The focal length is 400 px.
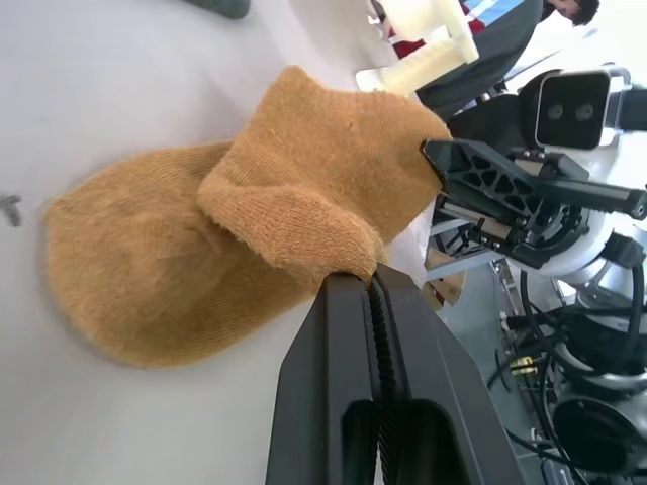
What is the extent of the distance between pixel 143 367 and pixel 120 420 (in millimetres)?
16

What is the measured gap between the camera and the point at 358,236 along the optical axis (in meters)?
0.091

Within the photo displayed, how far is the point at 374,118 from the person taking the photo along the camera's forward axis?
6.87 inches

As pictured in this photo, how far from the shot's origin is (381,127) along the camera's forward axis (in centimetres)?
17.5

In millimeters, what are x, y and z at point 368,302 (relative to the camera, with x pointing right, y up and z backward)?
(9, -12, -80)

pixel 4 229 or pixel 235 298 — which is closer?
pixel 4 229

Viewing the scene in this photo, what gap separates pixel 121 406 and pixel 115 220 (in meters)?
0.053

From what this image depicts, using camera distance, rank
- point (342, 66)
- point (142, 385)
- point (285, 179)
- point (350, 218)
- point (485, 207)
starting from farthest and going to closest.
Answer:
1. point (342, 66)
2. point (485, 207)
3. point (285, 179)
4. point (142, 385)
5. point (350, 218)

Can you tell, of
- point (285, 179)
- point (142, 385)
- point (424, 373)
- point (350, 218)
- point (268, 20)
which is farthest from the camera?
point (268, 20)

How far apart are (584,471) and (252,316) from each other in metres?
0.274

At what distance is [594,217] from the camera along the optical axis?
0.672 feet

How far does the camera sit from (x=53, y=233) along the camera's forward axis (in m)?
0.105

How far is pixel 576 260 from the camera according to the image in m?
0.206

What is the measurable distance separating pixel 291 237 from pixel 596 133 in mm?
186

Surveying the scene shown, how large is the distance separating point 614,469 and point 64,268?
0.324 meters

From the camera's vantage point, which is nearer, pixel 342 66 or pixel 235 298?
pixel 235 298

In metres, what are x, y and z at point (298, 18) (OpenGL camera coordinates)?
(-0.021, 0.181, -0.317)

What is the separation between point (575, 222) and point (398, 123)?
10.8 centimetres

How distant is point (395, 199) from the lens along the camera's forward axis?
17.8 cm

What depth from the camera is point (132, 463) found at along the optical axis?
10.9 cm

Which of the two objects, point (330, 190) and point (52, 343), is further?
point (330, 190)

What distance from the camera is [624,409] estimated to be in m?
0.258

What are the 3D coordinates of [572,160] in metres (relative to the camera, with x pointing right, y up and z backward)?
(0.125, 0.042, -0.198)
